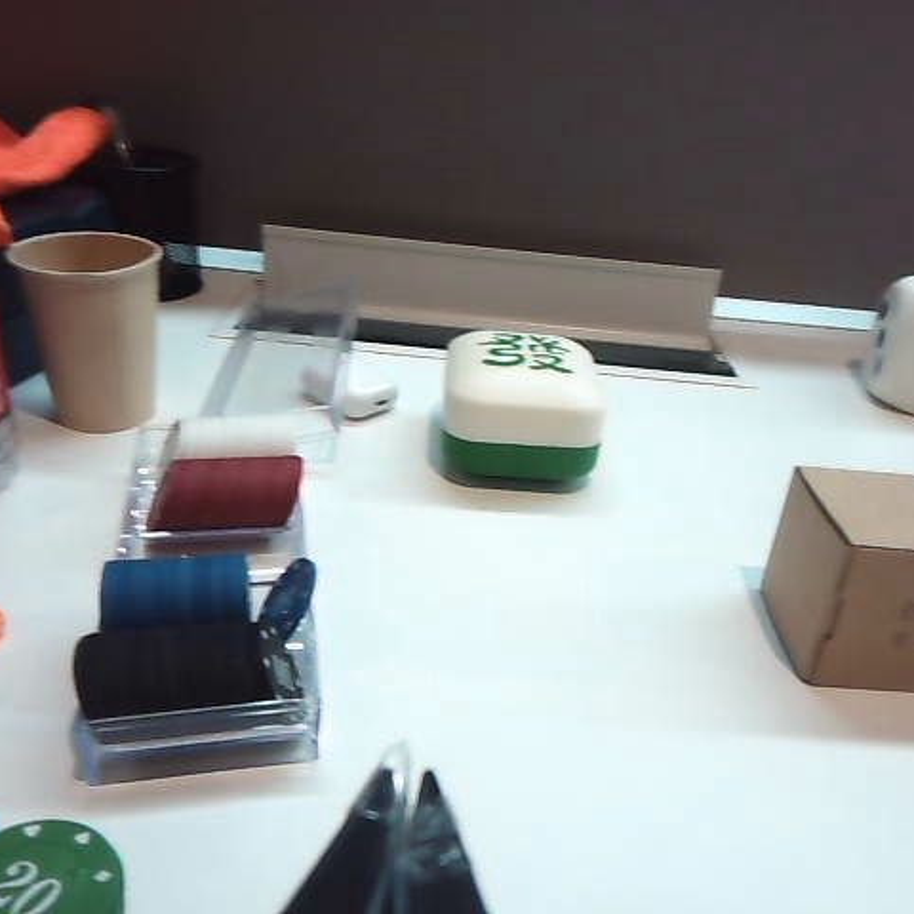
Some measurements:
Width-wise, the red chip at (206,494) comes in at 3.3 cm.
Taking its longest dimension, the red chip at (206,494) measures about 6.0 cm.
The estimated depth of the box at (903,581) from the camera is 33.0 cm.
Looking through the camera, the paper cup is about 43.2 cm away.
